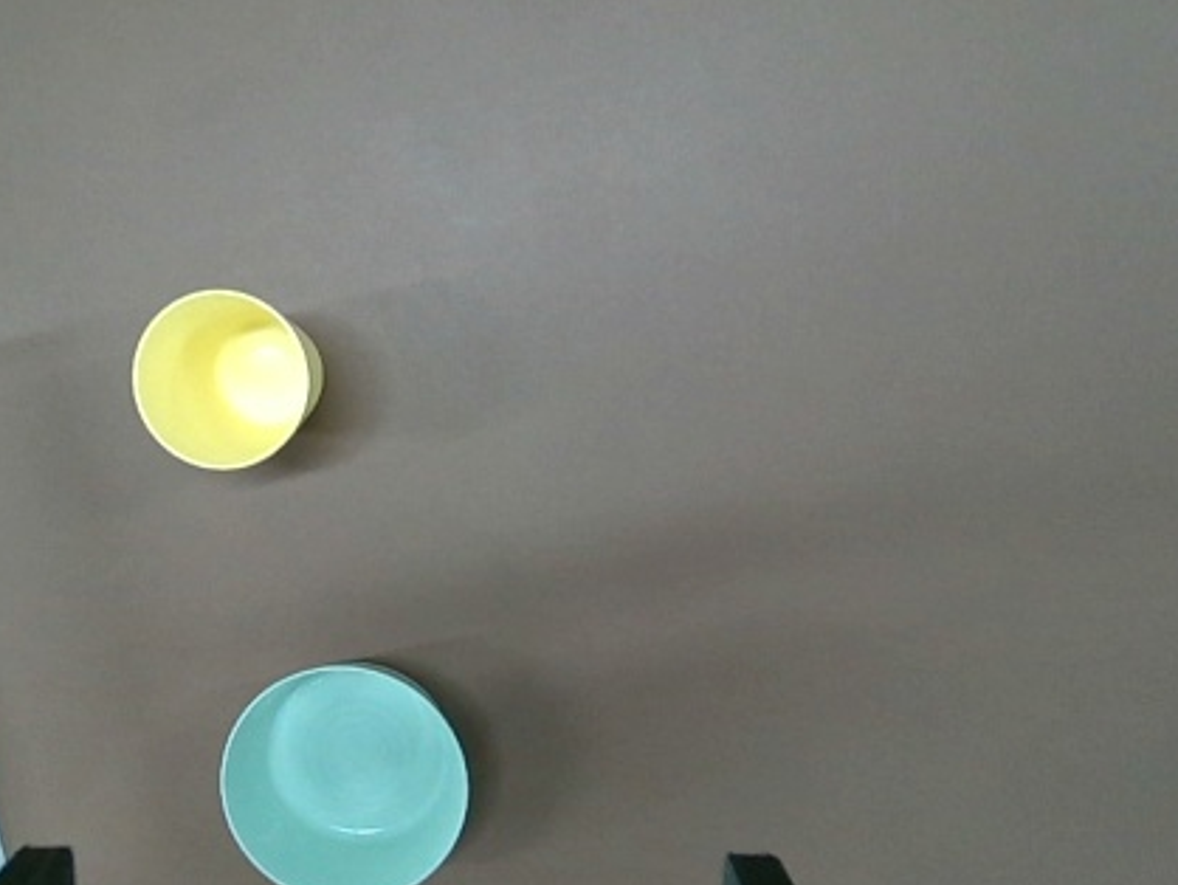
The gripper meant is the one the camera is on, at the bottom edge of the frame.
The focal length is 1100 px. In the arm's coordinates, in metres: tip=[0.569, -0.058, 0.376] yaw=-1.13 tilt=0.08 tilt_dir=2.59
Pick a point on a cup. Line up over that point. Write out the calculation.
Cup: pixel (224, 367)
Spot straight below the gripper: (507, 478)
Error right in the picture ≈ -0.137 m
Error up in the picture ≈ 0.059 m
Picture right, in the arm's axes = (cos(yaw), sin(yaw)) = (cos(-1.13), sin(-1.13)) = (0.427, -0.904)
Picture up, in the arm's axes = (-sin(yaw), cos(yaw)) = (0.904, 0.427)
Move = error right * picture right + error up * picture up = -0.137 * (0.427, -0.904) + 0.059 * (0.904, 0.427) = (-0.005, 0.149) m
Target = tip + move = (0.569, -0.058) + (-0.005, 0.149) = (0.564, 0.091) m
Distance to move = sqrt((-0.005)^2 + 0.149^2) = 0.149 m
Already lined up (within 0.02 m)? 0.149 >= 0.02, so no
